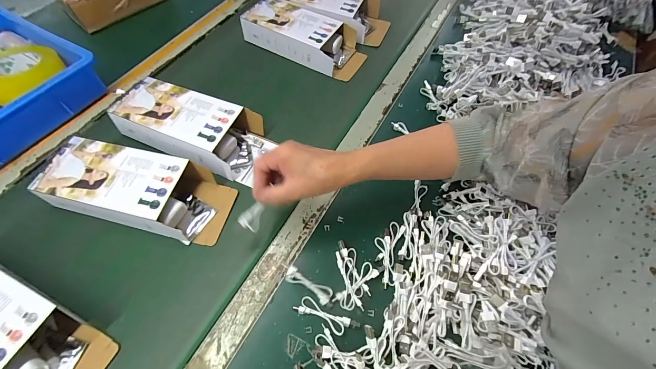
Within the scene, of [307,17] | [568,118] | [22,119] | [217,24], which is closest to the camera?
[568,118]

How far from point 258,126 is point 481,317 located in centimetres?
42.2

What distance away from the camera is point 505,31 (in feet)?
1.672

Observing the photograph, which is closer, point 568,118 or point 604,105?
point 604,105

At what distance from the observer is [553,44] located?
47.7 cm

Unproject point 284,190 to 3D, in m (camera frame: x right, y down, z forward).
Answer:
(-0.050, 0.007, 0.342)

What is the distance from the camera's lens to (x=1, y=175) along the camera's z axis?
0.464 metres

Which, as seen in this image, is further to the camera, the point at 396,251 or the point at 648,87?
the point at 396,251

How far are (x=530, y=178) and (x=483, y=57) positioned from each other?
310 mm

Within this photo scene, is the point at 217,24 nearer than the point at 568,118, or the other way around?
the point at 568,118

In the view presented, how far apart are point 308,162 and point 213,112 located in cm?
23.4

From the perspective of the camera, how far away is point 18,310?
1.074ft

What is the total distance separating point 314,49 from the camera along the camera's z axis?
570 mm

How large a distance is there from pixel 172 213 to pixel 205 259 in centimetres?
7.8

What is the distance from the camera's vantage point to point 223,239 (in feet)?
1.398

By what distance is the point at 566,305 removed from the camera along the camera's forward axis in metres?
0.257

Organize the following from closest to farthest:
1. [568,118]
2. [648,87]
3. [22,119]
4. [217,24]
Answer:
1. [648,87]
2. [568,118]
3. [22,119]
4. [217,24]

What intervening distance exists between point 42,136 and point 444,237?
0.651 meters

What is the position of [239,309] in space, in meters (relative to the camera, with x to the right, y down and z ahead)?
(-0.112, 0.158, 0.377)

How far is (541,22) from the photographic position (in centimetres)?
48.7

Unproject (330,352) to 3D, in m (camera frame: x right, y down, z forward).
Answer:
(0.003, 0.190, 0.335)

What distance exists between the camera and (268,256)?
1.348ft

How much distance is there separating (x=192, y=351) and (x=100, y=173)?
0.273m
